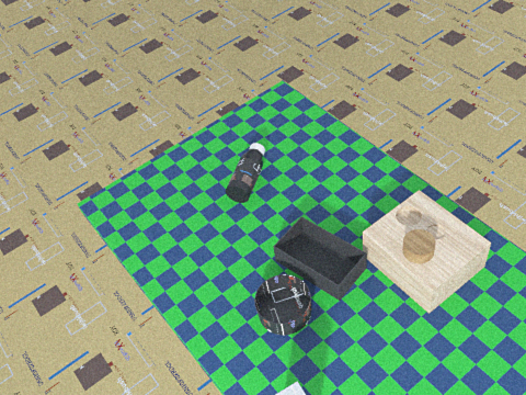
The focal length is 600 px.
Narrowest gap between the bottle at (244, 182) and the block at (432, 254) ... 22.9 cm
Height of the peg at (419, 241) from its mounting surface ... 2.3 cm
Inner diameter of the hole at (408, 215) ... 4.1 cm
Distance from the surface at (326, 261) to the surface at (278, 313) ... 12.1 cm
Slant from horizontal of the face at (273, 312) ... 0°
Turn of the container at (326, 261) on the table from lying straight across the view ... 40°
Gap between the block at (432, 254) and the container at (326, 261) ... 1.3 cm
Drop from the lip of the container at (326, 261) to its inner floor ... 4.0 cm
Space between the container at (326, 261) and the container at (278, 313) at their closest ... 2.1 cm
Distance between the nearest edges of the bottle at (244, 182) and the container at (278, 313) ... 18.8 cm
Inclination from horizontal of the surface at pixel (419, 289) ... 90°
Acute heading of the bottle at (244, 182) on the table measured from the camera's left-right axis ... 72°
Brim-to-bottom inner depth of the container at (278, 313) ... 3.5 cm
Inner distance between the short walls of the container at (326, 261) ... 12.7 cm
